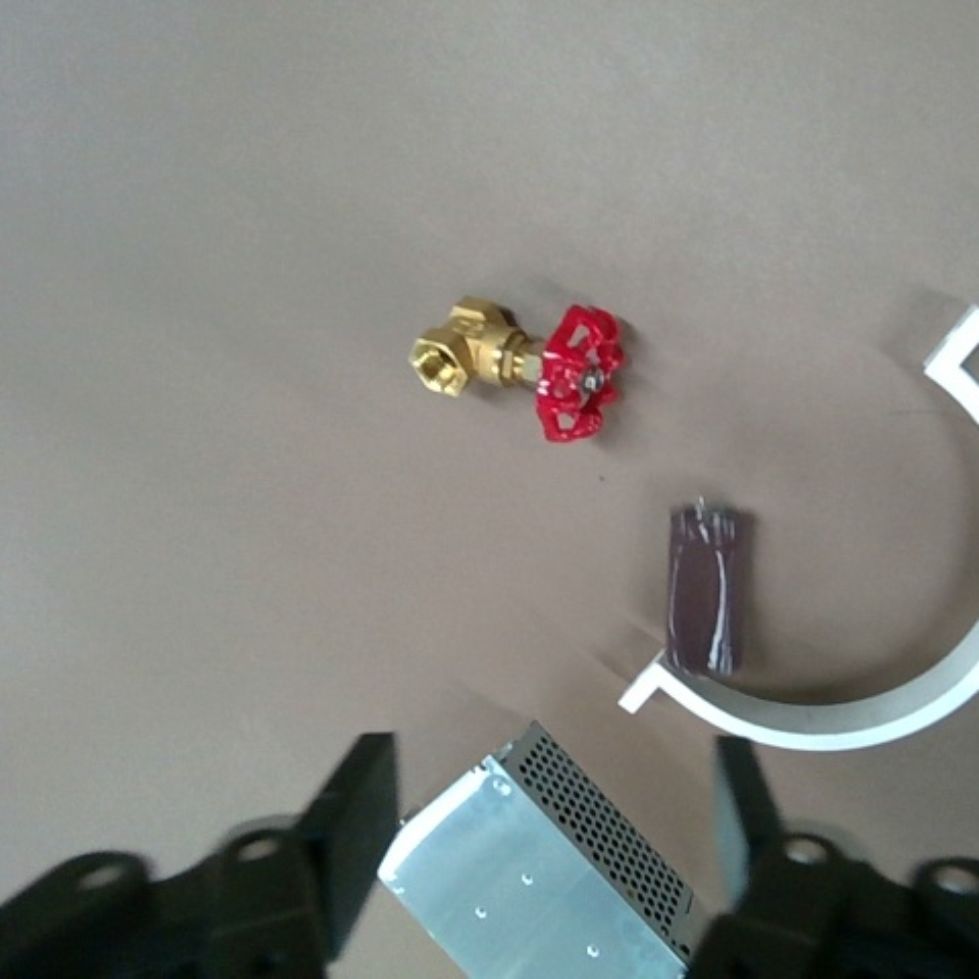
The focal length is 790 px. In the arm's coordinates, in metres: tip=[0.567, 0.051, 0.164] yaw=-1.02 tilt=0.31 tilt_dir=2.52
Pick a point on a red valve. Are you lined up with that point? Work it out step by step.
Red valve: at (565, 374)
Going straight down, the gripper lands at: (687, 580)
Gap right in the image ~ -0.037 m
Gap up in the image ~ 0.080 m
Image right, in the arm's axes = (cos(yaw), sin(yaw)) = (cos(-1.02), sin(-1.02)) = (0.523, -0.852)
Image up, in the arm's axes = (-sin(yaw), cos(yaw)) = (0.852, 0.523)
Move = gap right * image right + gap up * image up = -0.037 * (0.523, -0.852) + 0.080 * (0.852, 0.523) = (0.049, 0.073) m
New position = tip + move = (0.567, 0.051) + (0.049, 0.073) = (0.616, 0.124) m
Length of the move = sqrt(0.049**2 + 0.073**2) = 0.088 m
Lined up (within 0.02 m)? 0.088 >= 0.02, so no
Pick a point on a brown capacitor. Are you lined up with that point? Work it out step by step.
Brown capacitor: at (708, 590)
Going straight down, the gripper lands at: (687, 580)
Gap right in the image ~ 0.009 m
Gap up in the image ~ -0.003 m
Image right, in the arm's axes = (cos(yaw), sin(yaw)) = (cos(-1.02), sin(-1.02)) = (0.523, -0.852)
Image up, in the arm's axes = (-sin(yaw), cos(yaw)) = (0.852, 0.523)
Move = gap right * image right + gap up * image up = 0.009 * (0.523, -0.852) + (-0.003) * (0.852, 0.523) = (0.002, -0.009) m
New position = tip + move = (0.567, 0.051) + (0.002, -0.009) = (0.569, 0.042) m
Length of the move = sqrt(0.002**2 + (-0.009)**2) = 0.009 m
Lined up (within 0.02 m)? 0.009 < 0.02, so yes
